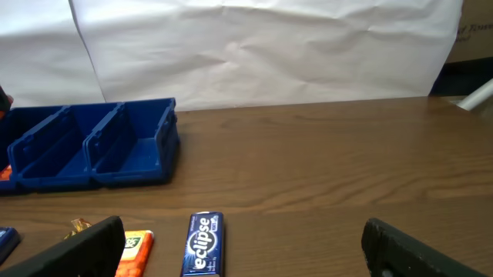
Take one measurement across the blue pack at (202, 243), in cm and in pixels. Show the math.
True size ≈ 3.9 cm
Opposite edges: (185, 243), (223, 244)
Size in pixels = √((223 - 185)² + (244 - 243)²) = 38 px
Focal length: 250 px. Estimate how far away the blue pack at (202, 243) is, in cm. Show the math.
Distance from the camera = focal length · true size / size in pixels = 250 · 3.9 / 38 = 25.7 cm
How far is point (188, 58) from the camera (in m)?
0.56
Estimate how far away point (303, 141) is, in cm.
47.6
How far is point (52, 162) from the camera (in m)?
0.40
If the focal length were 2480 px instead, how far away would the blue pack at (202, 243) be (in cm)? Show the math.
Distance from the camera = focal length · true size / size in pixels = 2480 · 3.9 / 38 = 254.5 cm
